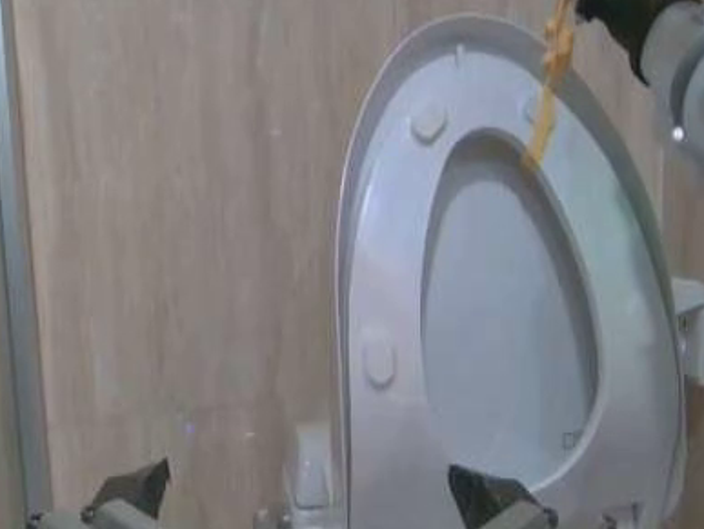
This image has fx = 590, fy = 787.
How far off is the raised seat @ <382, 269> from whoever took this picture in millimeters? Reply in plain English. The raised seat @ <382, 269> appears at a camera distance of 651 mm.
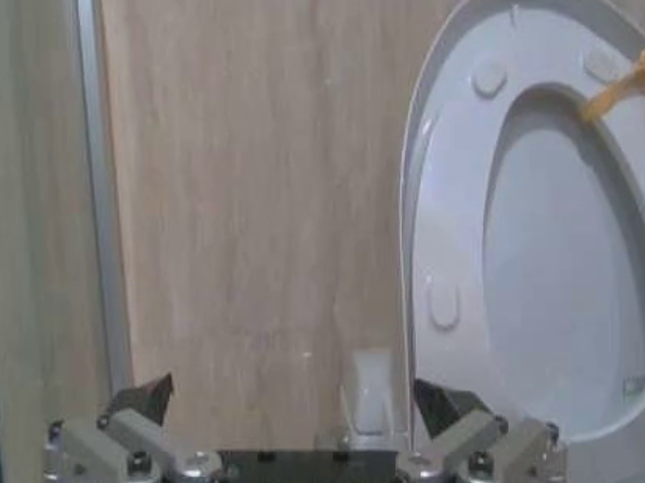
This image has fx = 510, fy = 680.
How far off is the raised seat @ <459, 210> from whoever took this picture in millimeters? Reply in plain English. The raised seat @ <459, 210> appears at a camera distance of 588 mm.
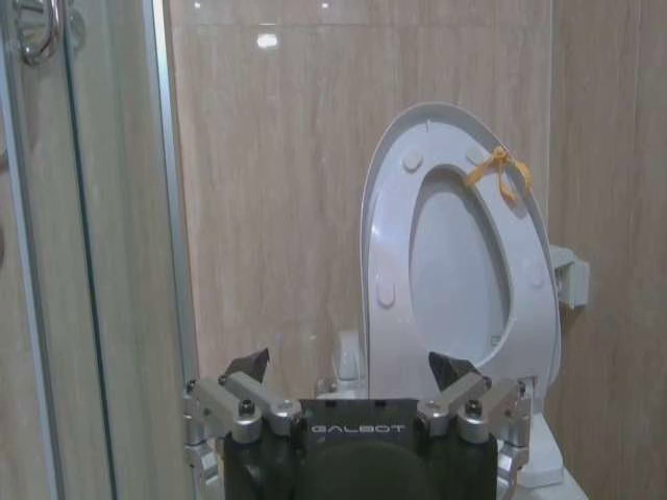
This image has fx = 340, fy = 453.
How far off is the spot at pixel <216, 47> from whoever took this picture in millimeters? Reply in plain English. The spot at pixel <216, 47> appears at a camera distance of 878 mm.
